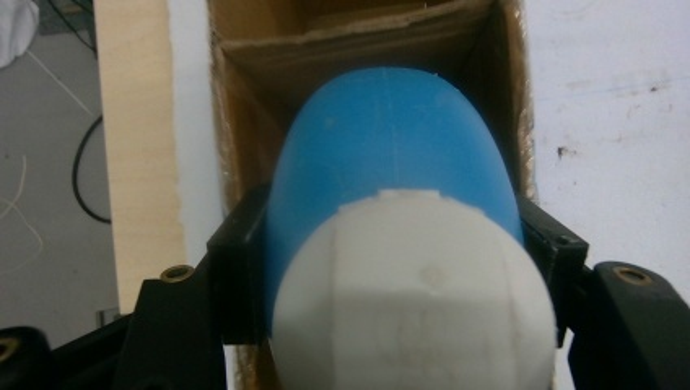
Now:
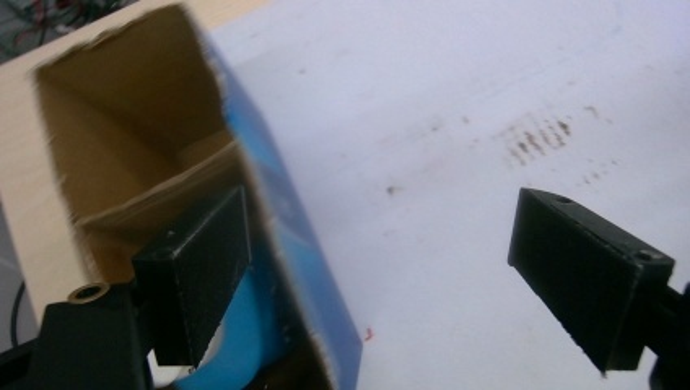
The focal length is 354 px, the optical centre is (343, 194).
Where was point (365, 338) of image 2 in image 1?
hidden
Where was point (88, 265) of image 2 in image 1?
[221, 114]
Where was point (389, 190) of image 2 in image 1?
[560, 151]
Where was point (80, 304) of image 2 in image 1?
on the gripper
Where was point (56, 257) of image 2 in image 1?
[139, 105]
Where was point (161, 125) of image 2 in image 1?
out of view
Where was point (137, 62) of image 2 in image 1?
out of view
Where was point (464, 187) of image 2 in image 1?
[664, 179]
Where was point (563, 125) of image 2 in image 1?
out of view
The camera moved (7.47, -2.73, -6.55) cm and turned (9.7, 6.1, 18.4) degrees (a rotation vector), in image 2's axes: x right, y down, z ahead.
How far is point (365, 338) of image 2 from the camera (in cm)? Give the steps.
Match in image 1: hidden, so can't triangulate
Depth ≈ 31.8 cm
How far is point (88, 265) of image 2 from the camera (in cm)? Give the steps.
Match in image 1: (221, 114)
Lens distortion: small
With the camera's turn undone = (221, 114) rotated by (-9.7, -6.1, -18.4) degrees = (169, 222)
Shift in x = 169 - 88 = 81 px
Pixels from centre = 169 - 343 = -174 px
Depth = (focal length · move right - pixels from centre · move ahead) / shift = (354 · 7.47 - (-174) · (-6.55)) / 81 = (2644.38 - 1139.7) / 81 = 1504.68 / 81 = 18.6 cm
